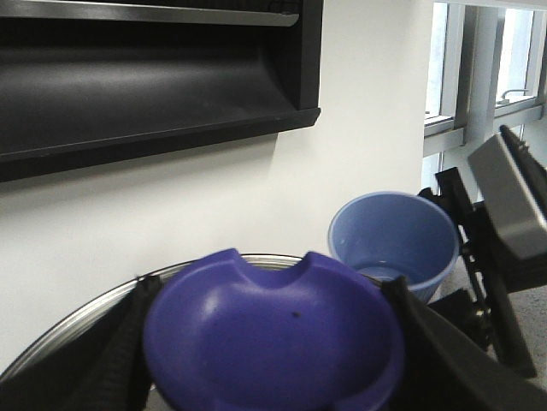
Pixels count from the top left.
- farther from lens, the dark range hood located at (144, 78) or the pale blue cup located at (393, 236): The dark range hood.
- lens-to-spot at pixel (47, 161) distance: 332 mm.
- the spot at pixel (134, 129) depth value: 381 mm.
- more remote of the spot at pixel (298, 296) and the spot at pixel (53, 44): The spot at pixel (53, 44).
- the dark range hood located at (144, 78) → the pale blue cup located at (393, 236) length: 269 mm.
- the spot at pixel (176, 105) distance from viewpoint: 415 mm.
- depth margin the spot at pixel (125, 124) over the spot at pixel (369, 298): 287 mm.
